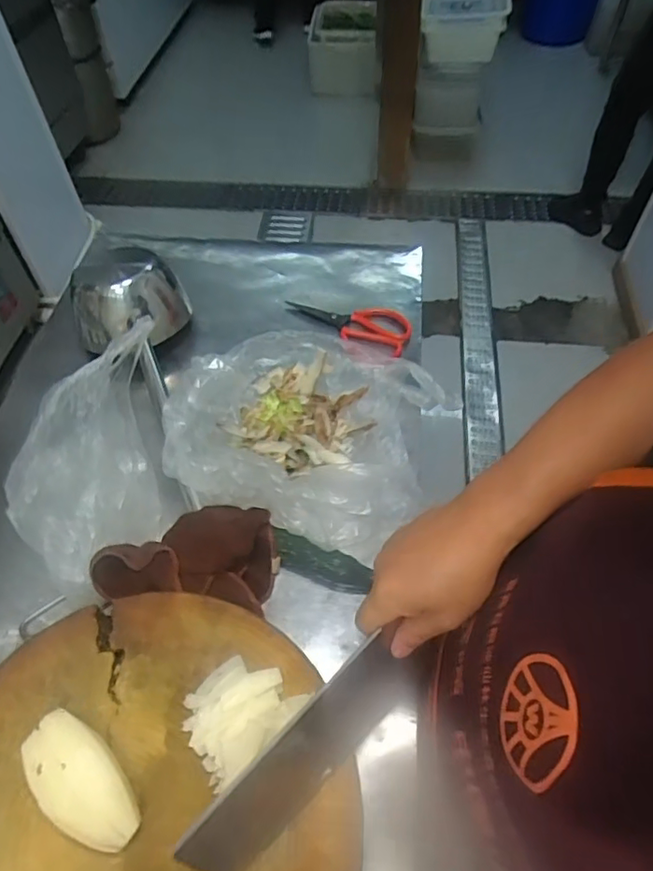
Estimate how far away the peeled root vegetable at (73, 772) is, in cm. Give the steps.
Edges: (39, 721), (120, 851)
Physical size ≈ 12.2 cm
Size in pixels = √((120 − 39)² + (851 − 721)²) = 153 px
Focal length ≈ 570 px
Depth = focal length × physical size ÷ size in pixels = 570 × 12.2 ÷ 153 = 45.5 cm
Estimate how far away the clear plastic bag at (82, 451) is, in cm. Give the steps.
Edges: (147, 317), (65, 585)
Physical size ≈ 33.7 cm
Size in pixels = √((147 − 65)² + (585 − 317)²) = 280 px
Depth = focal length × physical size ÷ size in pixels = 570 × 33.7 ÷ 280 = 68.6 cm
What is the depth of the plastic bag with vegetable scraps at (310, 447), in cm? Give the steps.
Edges: (163, 407), (422, 504)
Physical size ≈ 33.8 cm
Size in pixels = √((422 − 163)² + (504 − 407)²) = 277 px
Depth = focal length × physical size ÷ size in pixels = 570 × 33.8 ÷ 277 = 69.6 cm
